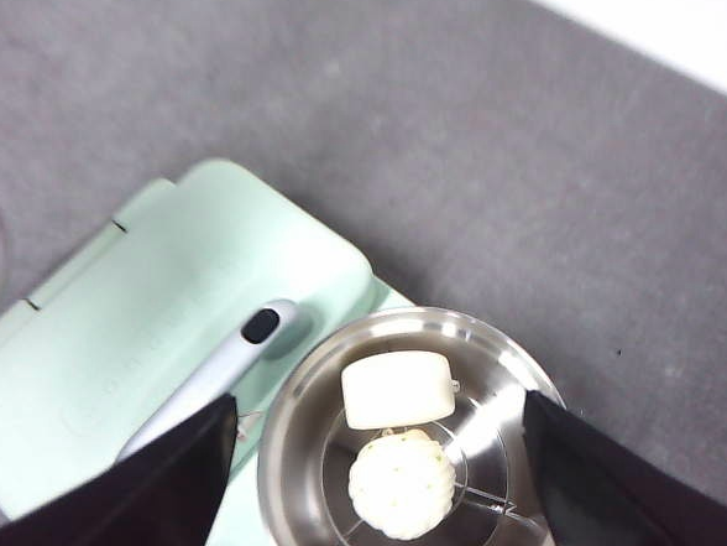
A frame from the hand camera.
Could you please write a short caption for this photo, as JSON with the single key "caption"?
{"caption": "Two white buns in a shiny metal bowl beside a mint-green case"}
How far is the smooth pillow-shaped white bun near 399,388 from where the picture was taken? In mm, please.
About 297 millimeters
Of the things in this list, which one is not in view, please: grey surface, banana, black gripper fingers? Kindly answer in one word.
Banana
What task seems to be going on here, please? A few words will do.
Placing or picking up buns
